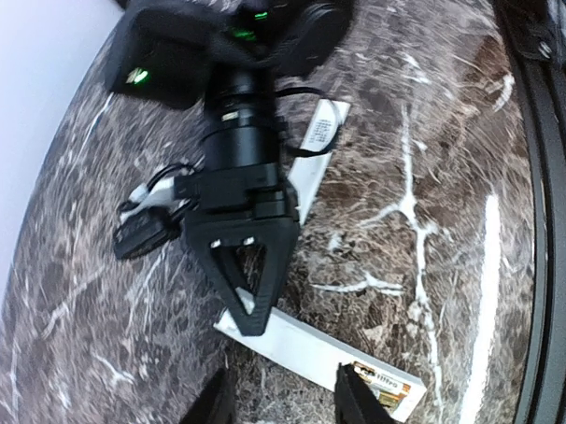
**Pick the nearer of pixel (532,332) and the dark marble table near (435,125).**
pixel (532,332)

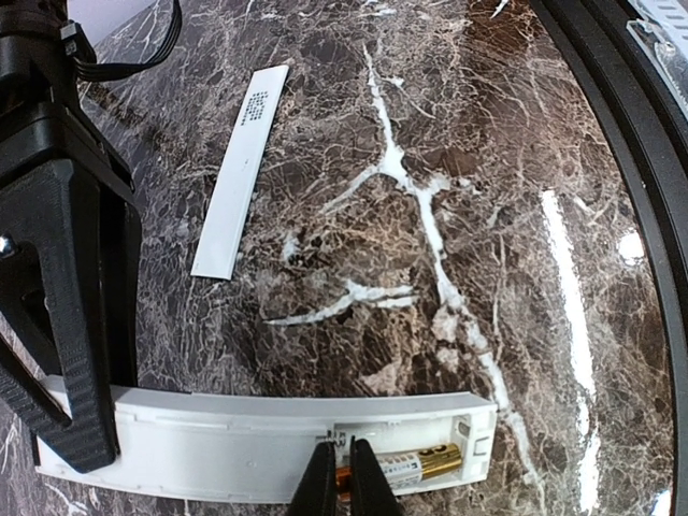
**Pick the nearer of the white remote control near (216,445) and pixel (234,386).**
white remote control near (216,445)

